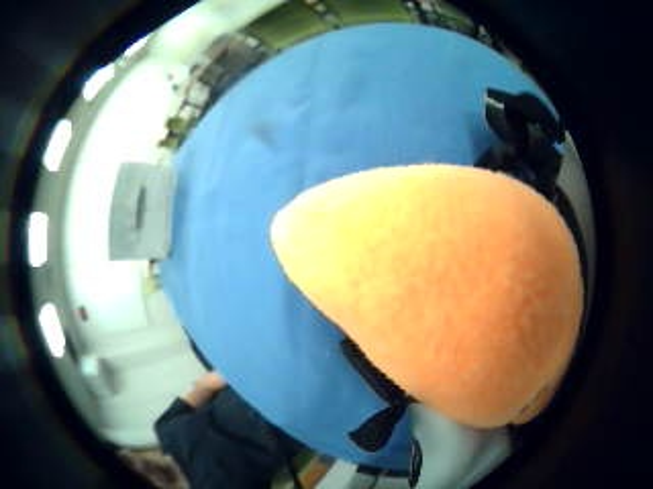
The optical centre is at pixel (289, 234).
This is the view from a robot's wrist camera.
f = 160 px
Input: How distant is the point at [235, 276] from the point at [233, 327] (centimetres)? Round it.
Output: Around 6 cm.
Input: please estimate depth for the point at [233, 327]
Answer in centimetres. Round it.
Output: About 14 cm.
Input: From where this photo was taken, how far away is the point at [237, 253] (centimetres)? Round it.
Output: It's 13 cm away.
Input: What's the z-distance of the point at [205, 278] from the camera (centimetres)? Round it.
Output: I'd estimate 18 cm.
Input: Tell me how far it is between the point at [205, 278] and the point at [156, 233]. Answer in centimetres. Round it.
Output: They're about 23 cm apart.
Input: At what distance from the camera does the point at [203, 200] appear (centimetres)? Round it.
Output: Depth: 18 cm.
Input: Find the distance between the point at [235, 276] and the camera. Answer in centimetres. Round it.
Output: 13 cm from the camera.
